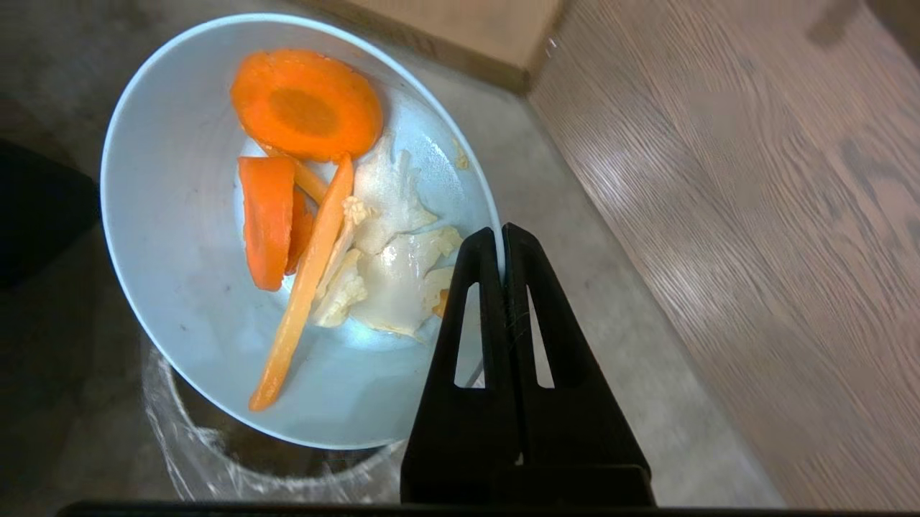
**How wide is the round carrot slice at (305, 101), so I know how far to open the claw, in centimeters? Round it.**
4 centimeters

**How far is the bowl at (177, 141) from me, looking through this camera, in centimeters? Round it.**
14 centimeters

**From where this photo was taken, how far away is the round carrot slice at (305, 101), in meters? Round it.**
0.13 meters

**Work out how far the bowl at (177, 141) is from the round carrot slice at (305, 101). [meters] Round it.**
0.04 meters

